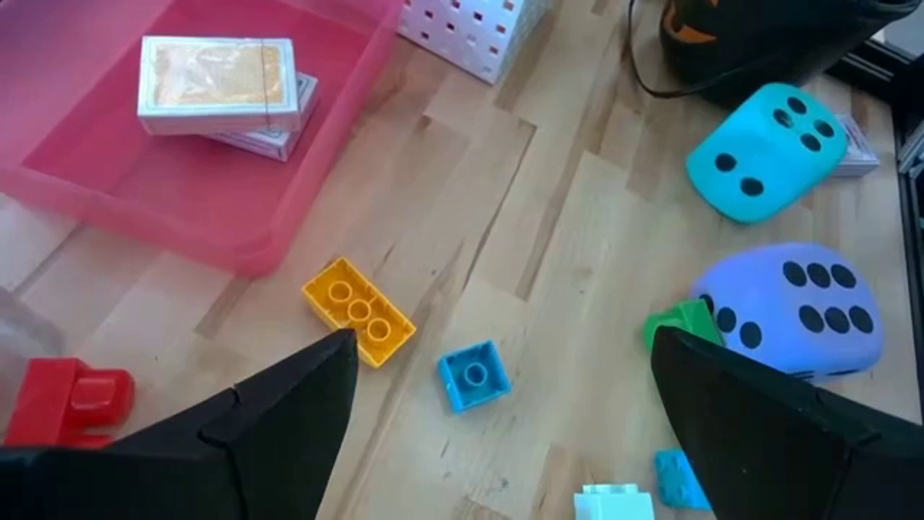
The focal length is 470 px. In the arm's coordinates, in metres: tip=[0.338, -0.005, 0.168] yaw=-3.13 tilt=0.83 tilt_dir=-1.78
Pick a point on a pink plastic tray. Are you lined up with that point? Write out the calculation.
Pink plastic tray: at (88, 172)
Where the gripper would land, going straight down: (412, 433)
Error right in the image ≈ -0.212 m
Error up in the image ≈ 0.148 m
Image right, in the arm's axes = (cos(yaw), sin(yaw)) = (cos(-3.13), sin(-3.13)) = (-1.000, -0.012)
Image up, in the arm's axes = (-sin(yaw), cos(yaw)) = (0.012, -1.000)
Move = error right × image right + error up × image up = -0.212 × (-1.000, -0.012) + 0.148 × (0.012, -1.000) = (0.214, -0.145) m
Goal = tip + move = (0.338, -0.005) + (0.214, -0.145) = (0.552, -0.150) m
Length of the move = √(0.214² + (-0.145)²) = 0.258 m
Lined up (within 0.02 m)? 0.258 ≥ 0.02, so no
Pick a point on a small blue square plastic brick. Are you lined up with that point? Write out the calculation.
Small blue square plastic brick: at (474, 377)
Where the gripper would land, going straight down: (412, 433)
Error right in the image ≈ 0.033 m
Error up in the image ≈ 0.032 m
Image right, in the arm's axes = (cos(yaw), sin(yaw)) = (cos(-3.13), sin(-3.13)) = (-1.000, -0.012)
Image up, in the arm's axes = (-sin(yaw), cos(yaw)) = (0.012, -1.000)
Move = error right × image right + error up × image up = 0.033 × (-1.000, -0.012) + 0.032 × (0.012, -1.000) = (-0.033, -0.032) m
Goal = tip + move = (0.338, -0.005) + (-0.033, -0.032) = (0.305, -0.037) m
Length of the move = √((-0.033)² + (-0.032)²) = 0.046 m
Lined up (within 0.02 m)? 0.046 ≥ 0.02, so no
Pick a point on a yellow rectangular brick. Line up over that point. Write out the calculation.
Yellow rectangular brick: at (360, 309)
Where the gripper would land, going straight down: (412, 433)
Error right in the image ≈ -0.036 m
Error up in the image ≈ 0.067 m
Image right, in the arm's axes = (cos(yaw), sin(yaw)) = (cos(-3.13), sin(-3.13)) = (-1.000, -0.012)
Image up, in the arm's axes = (-sin(yaw), cos(yaw)) = (0.012, -1.000)
Move = error right × image right + error up × image up = -0.036 × (-1.000, -0.012) + 0.067 × (0.012, -1.000) = (0.037, -0.067) m
Goal = tip + move = (0.338, -0.005) + (0.037, -0.067) = (0.375, -0.072) m
Length of the move = √(0.037² + (-0.067)²) = 0.077 m
Lined up to begin with (within 0.02 m)? 0.077 ≥ 0.02, so no
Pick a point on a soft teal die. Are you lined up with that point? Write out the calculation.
Soft teal die: at (763, 130)
Where the gripper would land, going straight down: (412, 433)
Error right in the image ≈ 0.238 m
Error up in the image ≈ 0.209 m
Image right, in the arm's axes = (cos(yaw), sin(yaw)) = (cos(-3.13), sin(-3.13)) = (-1.000, -0.012)
Image up, in the arm's axes = (-sin(yaw), cos(yaw)) = (0.012, -1.000)
Move = error right × image right + error up × image up = 0.238 × (-1.000, -0.012) + 0.209 × (0.012, -1.000) = (-0.235, -0.212) m
Goal = tip + move = (0.338, -0.005) + (-0.235, -0.212) = (0.103, -0.217) m
Length of the move = √((-0.235)² + (-0.212)²) = 0.316 m
Lined up (within 0.02 m)? 0.316 ≥ 0.02, so no
